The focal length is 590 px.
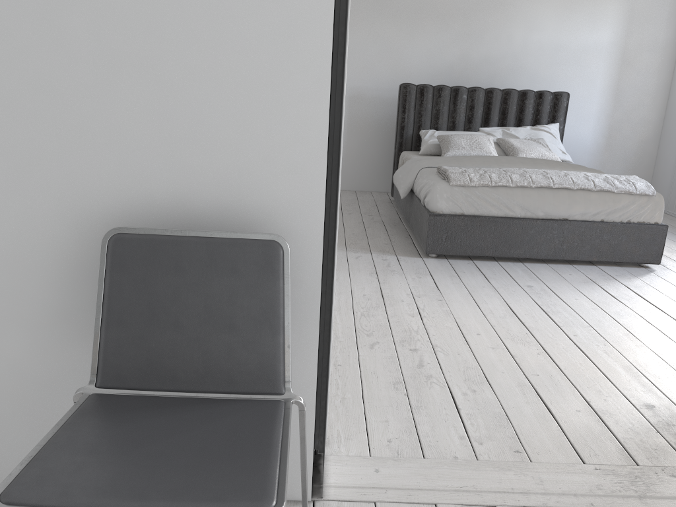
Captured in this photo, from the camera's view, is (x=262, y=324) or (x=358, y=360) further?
(x=358, y=360)

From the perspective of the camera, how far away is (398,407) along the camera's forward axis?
7.04 feet

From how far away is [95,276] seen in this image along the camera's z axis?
1452 millimetres

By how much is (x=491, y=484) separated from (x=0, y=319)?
1.44 meters

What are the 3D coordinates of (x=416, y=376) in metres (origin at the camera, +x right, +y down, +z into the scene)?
(0.32, 0.51, 2.39)

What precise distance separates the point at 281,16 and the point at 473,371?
1.69 metres

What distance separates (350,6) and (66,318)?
5.24 m

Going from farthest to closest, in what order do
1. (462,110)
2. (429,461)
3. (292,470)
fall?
1. (462,110)
2. (429,461)
3. (292,470)

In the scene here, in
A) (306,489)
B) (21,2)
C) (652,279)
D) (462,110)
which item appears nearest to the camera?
(21,2)

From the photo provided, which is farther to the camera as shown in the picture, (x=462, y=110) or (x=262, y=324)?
(x=462, y=110)

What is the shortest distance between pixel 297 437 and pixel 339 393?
0.65 meters

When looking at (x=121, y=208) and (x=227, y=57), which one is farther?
(x=121, y=208)

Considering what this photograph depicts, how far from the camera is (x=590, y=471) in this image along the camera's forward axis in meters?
1.84

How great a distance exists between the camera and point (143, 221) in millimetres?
1415

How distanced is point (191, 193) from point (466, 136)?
422cm

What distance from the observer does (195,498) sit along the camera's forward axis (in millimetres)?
966

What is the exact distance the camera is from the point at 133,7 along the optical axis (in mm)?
1282

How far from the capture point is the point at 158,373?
1317mm

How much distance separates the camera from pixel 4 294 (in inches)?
57.5

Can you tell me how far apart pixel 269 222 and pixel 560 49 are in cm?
565

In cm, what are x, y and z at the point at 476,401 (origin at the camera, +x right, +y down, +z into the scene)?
(53, 57, 222)

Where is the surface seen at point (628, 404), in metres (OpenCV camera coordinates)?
(1.12, 0.59, 2.26)

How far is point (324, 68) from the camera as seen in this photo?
1.33 metres
